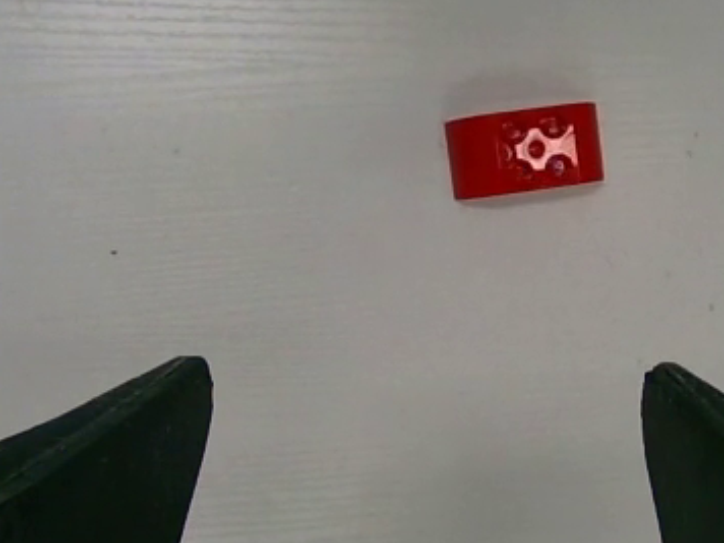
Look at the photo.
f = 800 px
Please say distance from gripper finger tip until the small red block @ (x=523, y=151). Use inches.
6.9
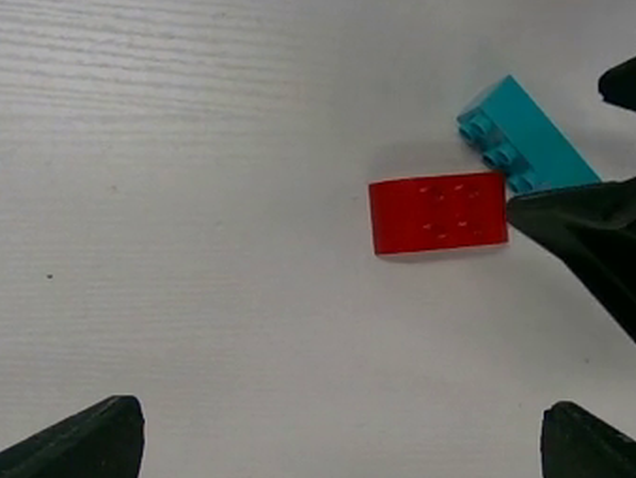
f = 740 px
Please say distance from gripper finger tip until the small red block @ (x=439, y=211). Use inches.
7.2
